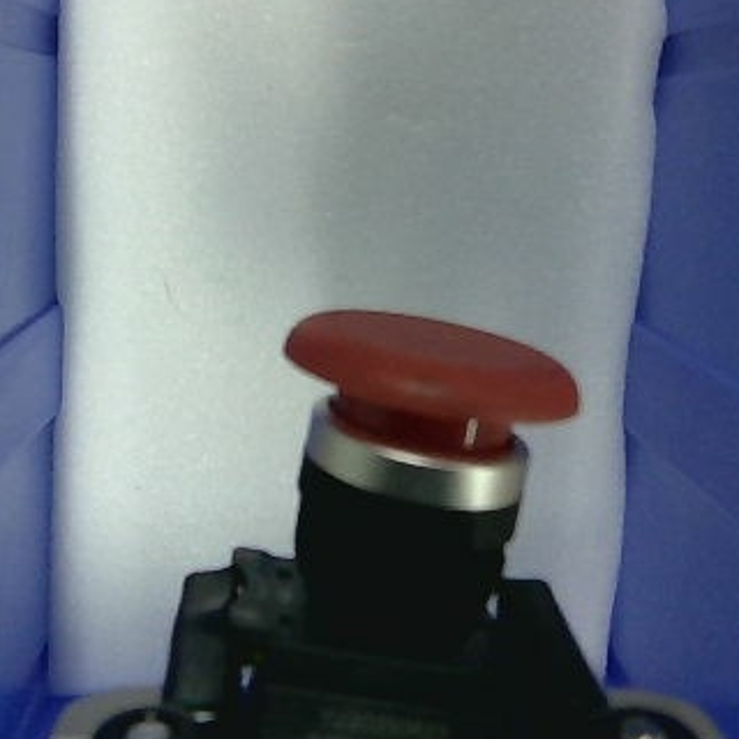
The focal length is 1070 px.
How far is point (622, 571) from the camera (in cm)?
32.0
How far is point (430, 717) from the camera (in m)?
0.13
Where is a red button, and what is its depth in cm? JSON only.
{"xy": [428, 386], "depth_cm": 13.4}
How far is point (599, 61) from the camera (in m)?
0.31
